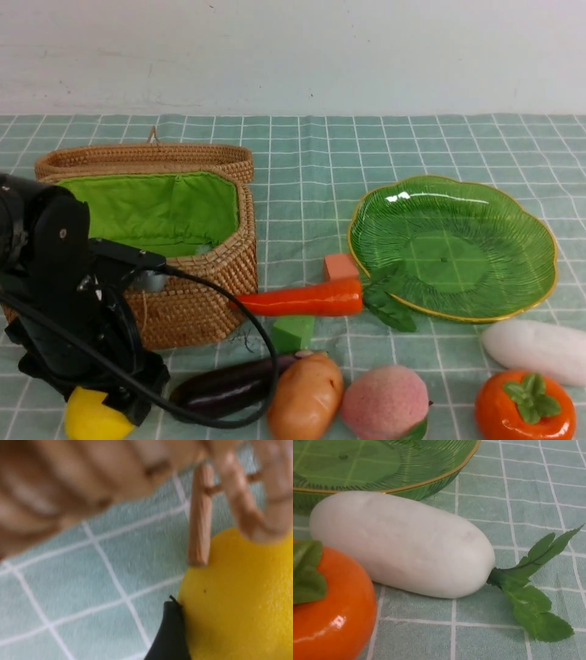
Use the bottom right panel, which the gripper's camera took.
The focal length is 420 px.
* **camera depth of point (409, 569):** 26.3 cm.
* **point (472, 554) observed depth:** 26.1 cm.
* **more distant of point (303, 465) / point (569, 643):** Point (303, 465).
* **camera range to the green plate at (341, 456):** 42.2 cm.
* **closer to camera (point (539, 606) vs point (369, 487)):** Point (539, 606).
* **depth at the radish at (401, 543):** 26.2 cm.
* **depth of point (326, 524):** 28.0 cm.
